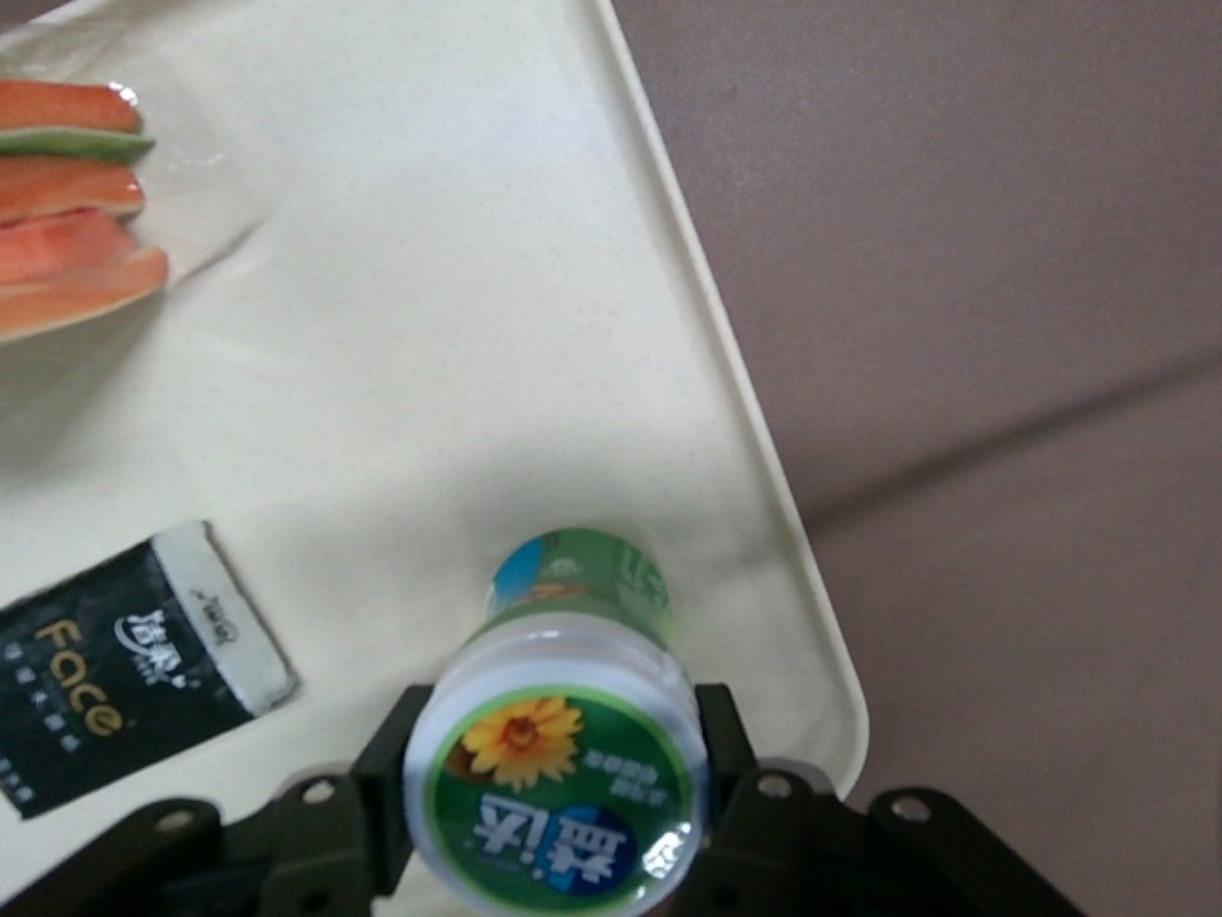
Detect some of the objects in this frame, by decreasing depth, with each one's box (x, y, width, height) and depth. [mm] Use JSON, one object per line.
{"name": "white tray", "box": [0, 0, 867, 898], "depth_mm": 193}
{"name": "clear plastic bag", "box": [0, 4, 271, 284], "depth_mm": 191}
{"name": "black tissue packet", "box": [0, 522, 296, 296], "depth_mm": 182}
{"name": "orange carrot stick", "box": [0, 78, 141, 54], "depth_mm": 173}
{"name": "orange carrot stick", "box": [0, 246, 168, 96], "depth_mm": 169}
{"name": "orange carrot stick", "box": [0, 155, 143, 70], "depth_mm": 163}

